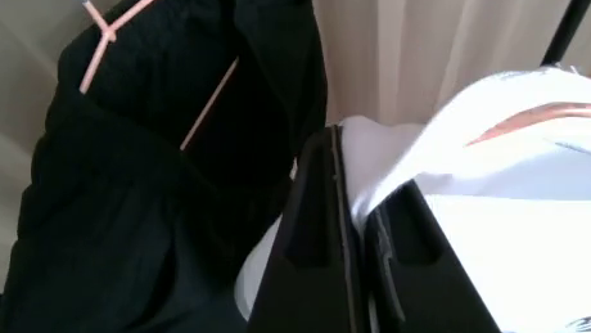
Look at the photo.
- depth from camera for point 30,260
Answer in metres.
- About 0.274 m from the camera.
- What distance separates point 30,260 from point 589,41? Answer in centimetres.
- Close to 158.8 cm.
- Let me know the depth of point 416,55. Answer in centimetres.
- It's roughly 109.2 cm from the lens.
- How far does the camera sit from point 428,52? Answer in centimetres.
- It's 108.9 cm away.
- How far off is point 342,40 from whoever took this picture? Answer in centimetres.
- It's about 94.6 cm away.
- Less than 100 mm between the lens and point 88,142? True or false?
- False
